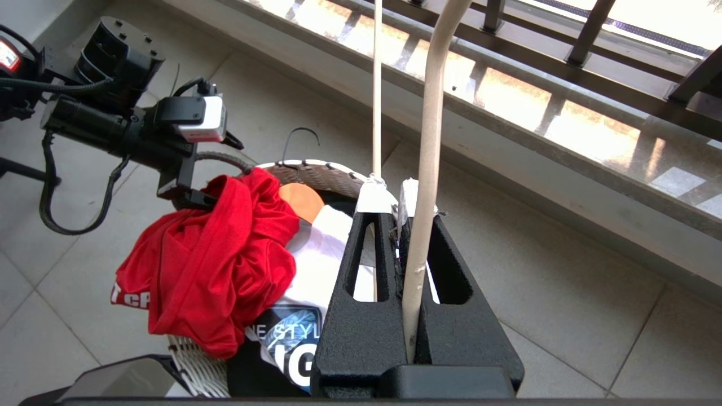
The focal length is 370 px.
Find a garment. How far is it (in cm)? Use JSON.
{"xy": [206, 271], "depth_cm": 38.7}
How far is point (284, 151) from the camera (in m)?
0.94
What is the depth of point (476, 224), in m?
0.79
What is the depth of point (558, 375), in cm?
66.9
